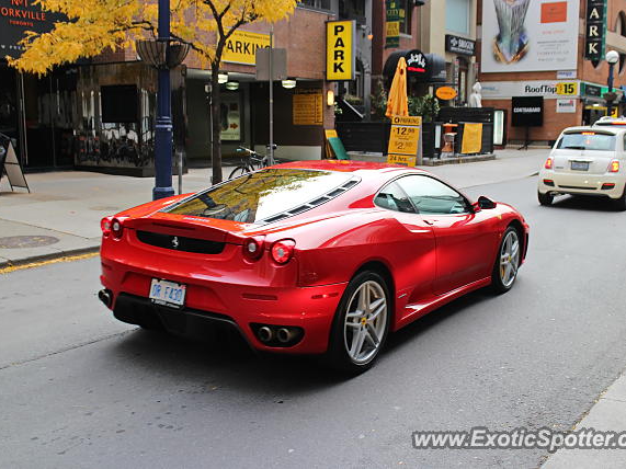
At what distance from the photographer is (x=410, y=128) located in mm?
21009

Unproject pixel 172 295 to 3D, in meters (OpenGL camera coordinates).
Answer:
(-0.93, -0.40, -4.67)

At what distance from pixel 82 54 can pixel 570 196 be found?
1122 centimetres

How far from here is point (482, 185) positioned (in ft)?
61.8

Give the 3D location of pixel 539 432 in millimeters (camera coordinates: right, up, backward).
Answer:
(1302, -1135, -4003)

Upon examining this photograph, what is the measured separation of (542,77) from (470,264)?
41018 mm

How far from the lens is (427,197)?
6.01 m

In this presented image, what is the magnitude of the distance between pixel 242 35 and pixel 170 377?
724 inches

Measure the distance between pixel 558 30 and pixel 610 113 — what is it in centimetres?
641

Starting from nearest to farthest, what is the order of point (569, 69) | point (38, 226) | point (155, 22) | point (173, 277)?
1. point (173, 277)
2. point (38, 226)
3. point (155, 22)
4. point (569, 69)

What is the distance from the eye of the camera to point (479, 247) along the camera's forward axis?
6432mm

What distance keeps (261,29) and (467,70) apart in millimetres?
23353

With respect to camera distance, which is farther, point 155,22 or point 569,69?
point 569,69

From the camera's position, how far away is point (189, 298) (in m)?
4.59

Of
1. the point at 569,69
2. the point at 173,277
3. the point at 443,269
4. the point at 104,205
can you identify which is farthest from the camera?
the point at 569,69

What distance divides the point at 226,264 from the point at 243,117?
929 inches

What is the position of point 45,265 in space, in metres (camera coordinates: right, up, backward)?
(-3.19, -0.37, -8.44)

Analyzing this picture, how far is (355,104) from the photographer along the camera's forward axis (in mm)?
30860

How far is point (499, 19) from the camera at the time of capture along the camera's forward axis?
44557 millimetres

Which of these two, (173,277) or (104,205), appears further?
(104,205)

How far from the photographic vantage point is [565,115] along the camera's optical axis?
140ft

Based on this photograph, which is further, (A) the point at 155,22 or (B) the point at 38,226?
(A) the point at 155,22

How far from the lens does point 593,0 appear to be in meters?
42.5
